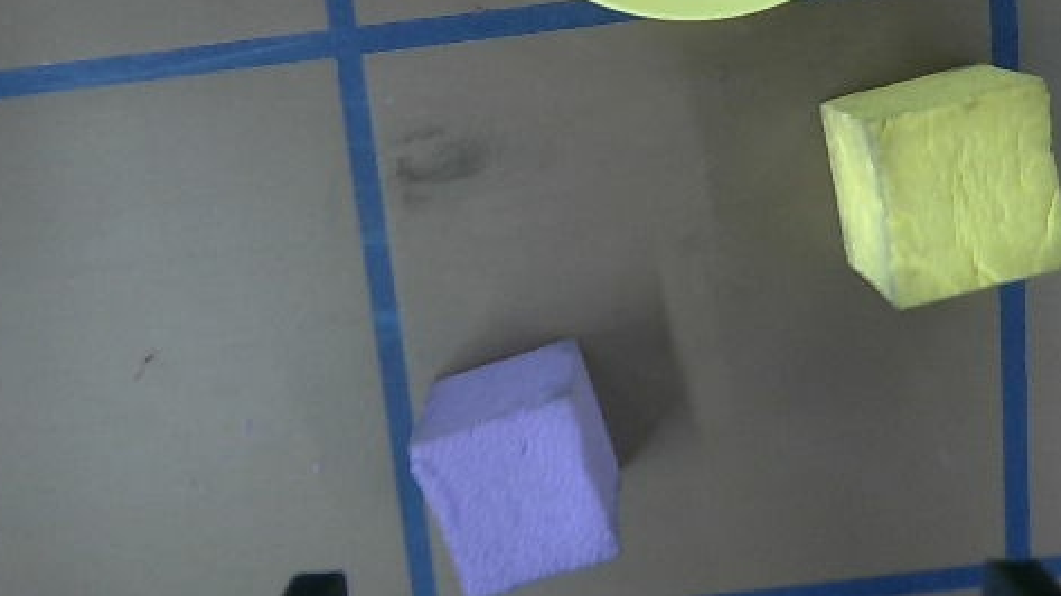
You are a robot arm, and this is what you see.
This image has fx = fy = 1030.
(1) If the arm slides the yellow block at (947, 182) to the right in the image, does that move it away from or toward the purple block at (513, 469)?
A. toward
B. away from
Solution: B
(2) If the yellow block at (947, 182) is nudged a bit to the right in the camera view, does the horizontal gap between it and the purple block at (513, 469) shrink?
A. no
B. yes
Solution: A
